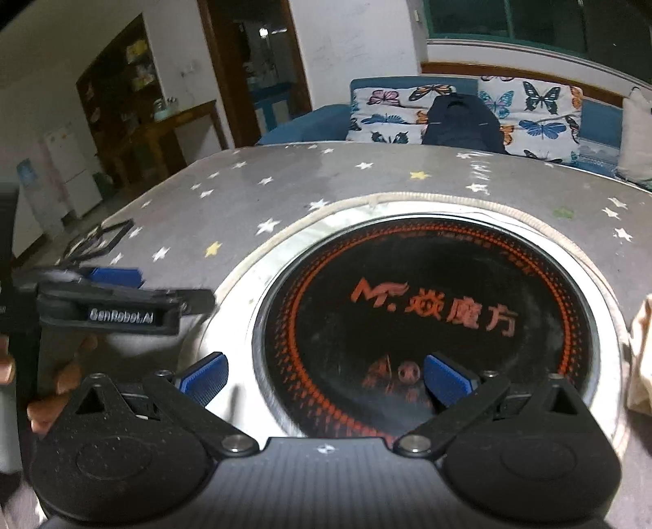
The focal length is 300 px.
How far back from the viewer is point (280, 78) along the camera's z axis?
3381 millimetres

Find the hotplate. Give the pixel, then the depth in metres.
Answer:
(432, 309), 0.184 metres

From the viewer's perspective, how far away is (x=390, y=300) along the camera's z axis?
0.648ft

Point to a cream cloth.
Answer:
[641, 354]

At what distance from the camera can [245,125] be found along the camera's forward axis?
2421 mm

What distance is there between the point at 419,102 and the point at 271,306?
159.5cm

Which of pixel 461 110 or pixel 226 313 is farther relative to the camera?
pixel 461 110

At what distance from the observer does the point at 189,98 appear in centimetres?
228.9

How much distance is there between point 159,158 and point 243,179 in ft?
6.660

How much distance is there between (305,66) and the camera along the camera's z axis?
5.657 ft

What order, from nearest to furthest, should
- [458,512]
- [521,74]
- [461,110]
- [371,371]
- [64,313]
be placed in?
[458,512] < [64,313] < [371,371] < [461,110] < [521,74]

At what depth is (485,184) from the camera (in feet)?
0.976

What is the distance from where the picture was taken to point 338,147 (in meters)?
0.474

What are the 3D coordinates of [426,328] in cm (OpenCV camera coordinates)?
(6.1, 2.9, 17.4)

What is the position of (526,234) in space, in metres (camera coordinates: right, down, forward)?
(0.177, -0.040, 0.222)

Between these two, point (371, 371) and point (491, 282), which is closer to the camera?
point (371, 371)

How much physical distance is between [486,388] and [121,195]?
14.996 ft

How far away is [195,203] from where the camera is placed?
0.400 metres

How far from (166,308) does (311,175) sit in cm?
30.1
